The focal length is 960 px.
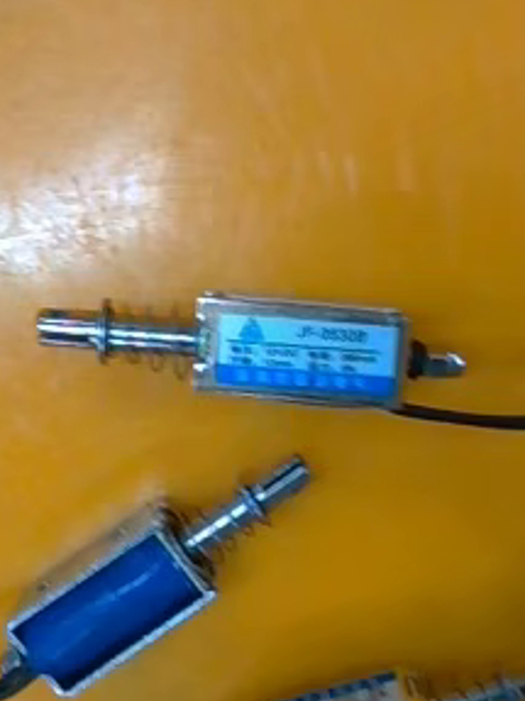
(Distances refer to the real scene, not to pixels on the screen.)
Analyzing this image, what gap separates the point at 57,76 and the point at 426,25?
55mm

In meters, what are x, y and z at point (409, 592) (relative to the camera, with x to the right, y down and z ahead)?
(0.025, 0.040, 0.156)

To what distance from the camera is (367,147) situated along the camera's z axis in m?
0.149

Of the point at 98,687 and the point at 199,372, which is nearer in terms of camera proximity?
the point at 199,372

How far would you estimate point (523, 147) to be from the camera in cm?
14.9

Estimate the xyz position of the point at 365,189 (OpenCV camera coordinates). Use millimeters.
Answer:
(16, -24, 149)

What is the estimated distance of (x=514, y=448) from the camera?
0.504 feet

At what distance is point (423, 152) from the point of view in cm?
14.9

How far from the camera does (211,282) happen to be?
151 mm

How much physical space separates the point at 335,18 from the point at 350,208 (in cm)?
2.7

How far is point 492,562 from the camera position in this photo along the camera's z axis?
15.6cm

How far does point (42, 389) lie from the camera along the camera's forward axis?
0.500ft

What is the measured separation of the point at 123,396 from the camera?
0.501ft

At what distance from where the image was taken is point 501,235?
0.492ft

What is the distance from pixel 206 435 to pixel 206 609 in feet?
0.097

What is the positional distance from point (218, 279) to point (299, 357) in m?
0.022

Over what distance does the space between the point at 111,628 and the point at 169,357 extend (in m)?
0.043

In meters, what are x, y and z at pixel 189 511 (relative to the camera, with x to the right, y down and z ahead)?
(-0.012, 0.026, 0.155)
